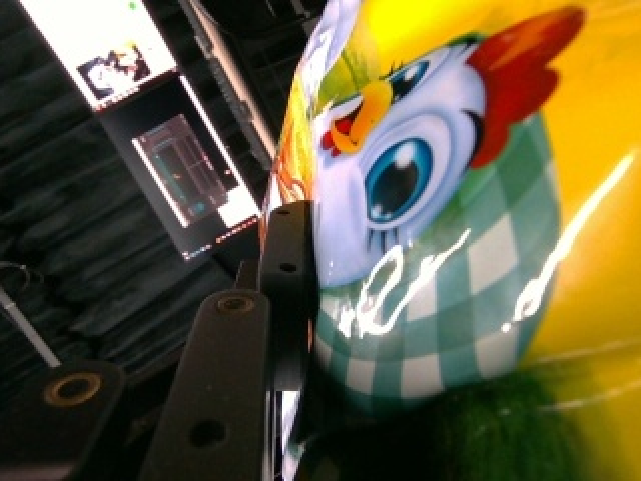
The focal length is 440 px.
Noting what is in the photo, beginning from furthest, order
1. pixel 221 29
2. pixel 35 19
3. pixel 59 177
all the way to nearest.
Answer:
pixel 59 177, pixel 35 19, pixel 221 29

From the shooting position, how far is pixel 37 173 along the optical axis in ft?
7.143

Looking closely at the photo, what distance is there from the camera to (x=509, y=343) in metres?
0.056

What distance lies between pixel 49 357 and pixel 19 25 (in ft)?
5.491

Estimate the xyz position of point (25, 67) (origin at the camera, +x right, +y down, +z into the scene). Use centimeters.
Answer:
(-141.7, -83.1, 206.8)

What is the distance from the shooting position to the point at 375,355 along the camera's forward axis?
0.071 meters

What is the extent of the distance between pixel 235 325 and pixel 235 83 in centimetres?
146.2

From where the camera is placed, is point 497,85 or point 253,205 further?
point 253,205

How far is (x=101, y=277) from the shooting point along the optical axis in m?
2.343

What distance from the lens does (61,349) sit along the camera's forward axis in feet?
7.832

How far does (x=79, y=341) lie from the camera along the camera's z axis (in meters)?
2.399

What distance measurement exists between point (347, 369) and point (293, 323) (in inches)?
0.76

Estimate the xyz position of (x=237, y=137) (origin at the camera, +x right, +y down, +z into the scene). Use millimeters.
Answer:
(-347, -431, 1818)

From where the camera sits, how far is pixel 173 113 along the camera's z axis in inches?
67.47

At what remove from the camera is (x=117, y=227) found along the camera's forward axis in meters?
2.297

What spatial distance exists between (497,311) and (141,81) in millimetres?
1861

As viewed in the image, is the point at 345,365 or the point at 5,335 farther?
the point at 5,335

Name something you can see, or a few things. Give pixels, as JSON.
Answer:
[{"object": "bag", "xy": [497, 219]}]
